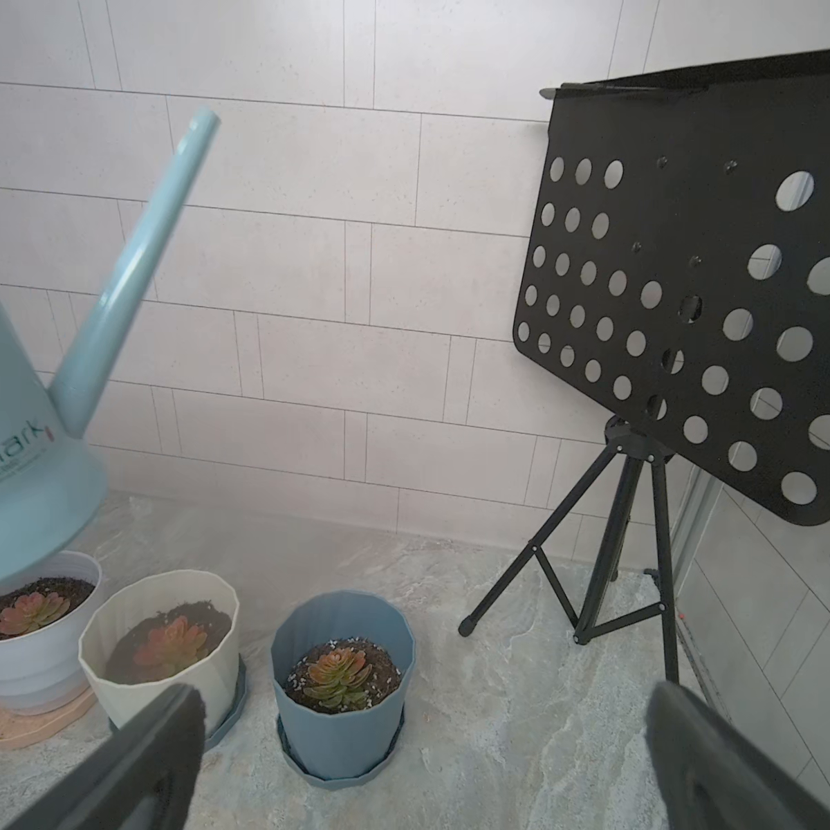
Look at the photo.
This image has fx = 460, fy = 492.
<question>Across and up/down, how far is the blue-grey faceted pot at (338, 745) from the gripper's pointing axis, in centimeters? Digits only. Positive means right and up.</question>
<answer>(-7.6, -32.2)</answer>
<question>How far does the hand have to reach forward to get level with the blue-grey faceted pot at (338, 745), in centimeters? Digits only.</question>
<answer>19.5</answer>
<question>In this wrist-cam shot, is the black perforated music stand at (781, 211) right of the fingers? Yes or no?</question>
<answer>yes</answer>
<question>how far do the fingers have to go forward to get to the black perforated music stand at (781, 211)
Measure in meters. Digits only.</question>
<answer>0.300</answer>
